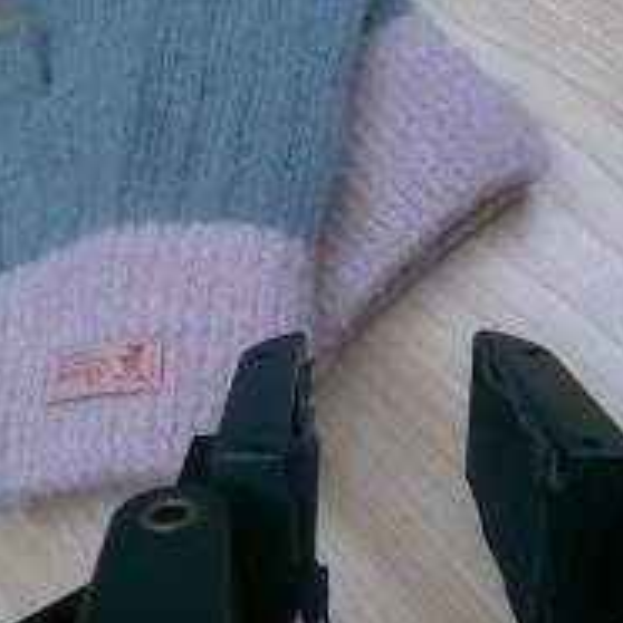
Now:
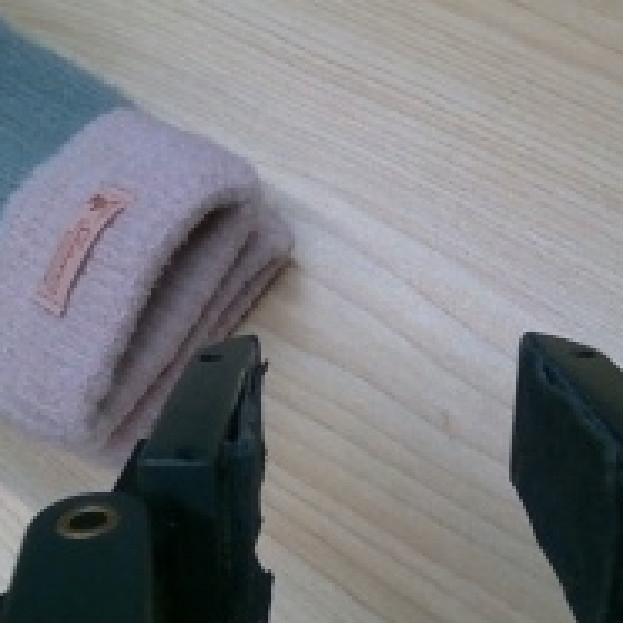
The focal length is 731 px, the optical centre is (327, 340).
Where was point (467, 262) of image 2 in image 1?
out of view
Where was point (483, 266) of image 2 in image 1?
out of view
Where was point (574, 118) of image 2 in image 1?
out of view
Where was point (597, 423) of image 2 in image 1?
on the gripper
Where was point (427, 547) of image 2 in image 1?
out of view
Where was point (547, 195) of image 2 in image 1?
out of view
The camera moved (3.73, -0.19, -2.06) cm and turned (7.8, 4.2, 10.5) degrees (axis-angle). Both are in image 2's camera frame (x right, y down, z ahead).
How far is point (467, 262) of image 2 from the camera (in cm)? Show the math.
Same point in image 1: out of view, so can't triangulate
Depth by eye ≈ 19.6 cm
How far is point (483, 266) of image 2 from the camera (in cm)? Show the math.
Same point in image 1: out of view, so can't triangulate
Depth by eye ≈ 19.5 cm
